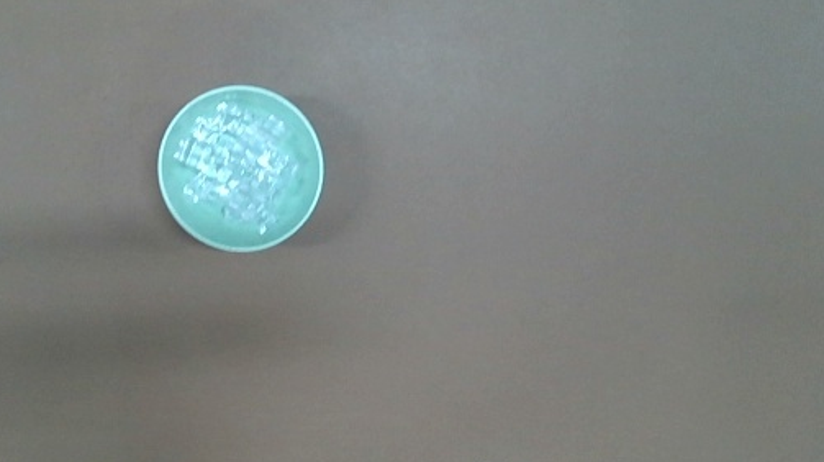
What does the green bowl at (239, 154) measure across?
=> About 13.7cm.
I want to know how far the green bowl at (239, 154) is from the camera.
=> I'd say 54.2cm.
